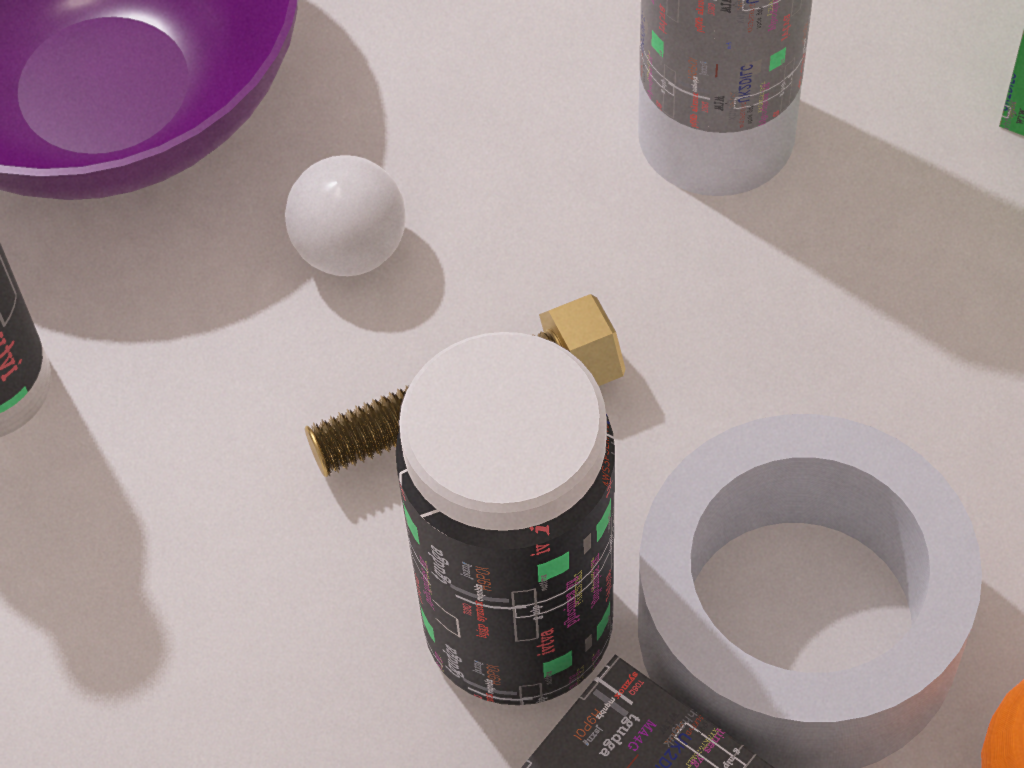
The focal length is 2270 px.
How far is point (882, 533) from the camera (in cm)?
76.2
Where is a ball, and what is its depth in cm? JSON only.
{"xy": [345, 215], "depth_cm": 80.6}
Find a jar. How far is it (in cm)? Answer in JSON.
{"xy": [510, 515], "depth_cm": 63.3}
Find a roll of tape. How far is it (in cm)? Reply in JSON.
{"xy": [850, 501], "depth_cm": 76.0}
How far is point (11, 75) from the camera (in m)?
0.887
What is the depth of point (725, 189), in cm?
85.0
